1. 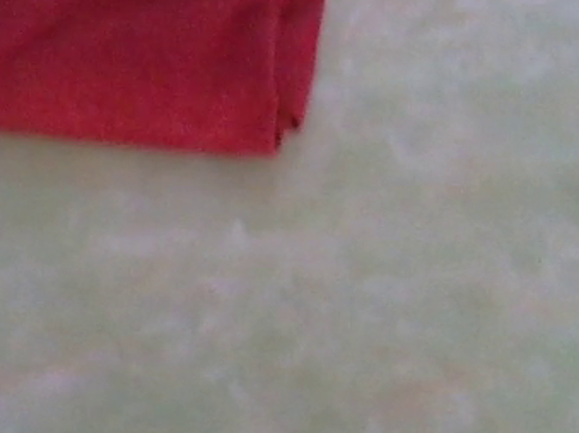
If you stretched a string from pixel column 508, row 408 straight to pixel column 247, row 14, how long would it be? 16.4 centimeters
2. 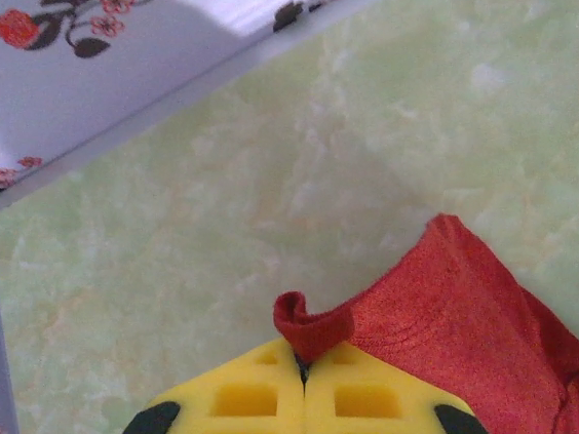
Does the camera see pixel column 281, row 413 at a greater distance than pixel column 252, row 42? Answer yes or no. no
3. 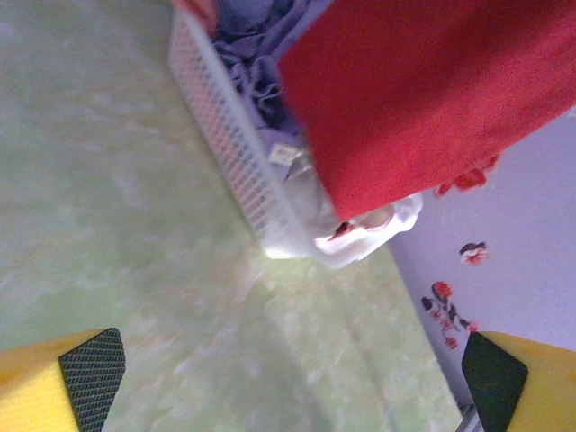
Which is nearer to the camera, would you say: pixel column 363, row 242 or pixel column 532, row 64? pixel column 532, row 64
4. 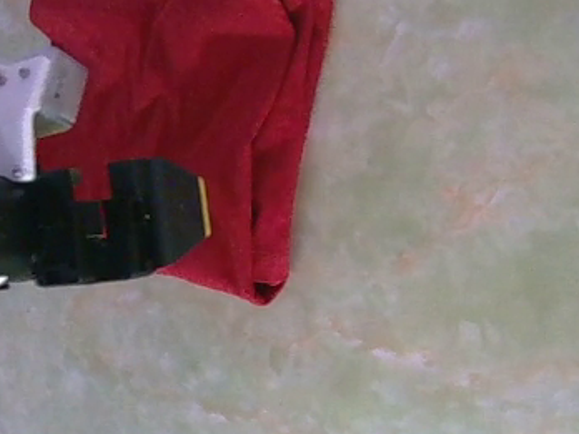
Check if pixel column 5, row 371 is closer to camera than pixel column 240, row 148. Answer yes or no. no
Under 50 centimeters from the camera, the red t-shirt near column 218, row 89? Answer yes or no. yes
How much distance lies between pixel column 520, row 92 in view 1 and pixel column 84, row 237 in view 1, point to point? 17.7 centimeters
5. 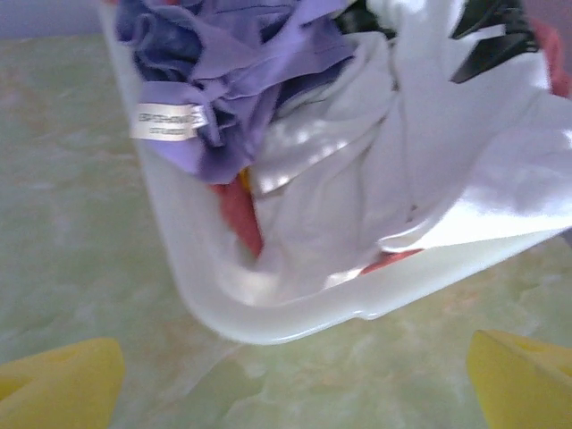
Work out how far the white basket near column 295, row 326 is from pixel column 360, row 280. 3.3 centimeters
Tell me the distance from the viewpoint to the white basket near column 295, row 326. 13.3 centimeters
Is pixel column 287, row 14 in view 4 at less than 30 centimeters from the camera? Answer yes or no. no
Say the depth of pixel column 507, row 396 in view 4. 33.7 centimeters
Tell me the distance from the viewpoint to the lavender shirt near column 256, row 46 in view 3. 38.8 centimeters
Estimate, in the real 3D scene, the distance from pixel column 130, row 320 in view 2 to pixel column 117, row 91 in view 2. 18.5 centimeters
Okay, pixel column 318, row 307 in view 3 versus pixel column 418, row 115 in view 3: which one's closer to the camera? pixel column 418, row 115 in view 3
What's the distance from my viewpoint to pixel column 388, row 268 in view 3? 56.4 centimeters
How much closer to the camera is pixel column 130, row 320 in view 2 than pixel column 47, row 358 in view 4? 28.0 centimeters
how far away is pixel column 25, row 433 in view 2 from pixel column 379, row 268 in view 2 34.6 centimeters
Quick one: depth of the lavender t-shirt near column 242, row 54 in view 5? 19.5 centimeters
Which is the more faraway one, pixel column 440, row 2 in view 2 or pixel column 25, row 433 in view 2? pixel column 25, row 433 in view 2
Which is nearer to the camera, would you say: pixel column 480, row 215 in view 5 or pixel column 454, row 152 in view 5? pixel column 480, row 215 in view 5
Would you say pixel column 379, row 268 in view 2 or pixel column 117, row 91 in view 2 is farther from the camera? pixel column 117, row 91 in view 2
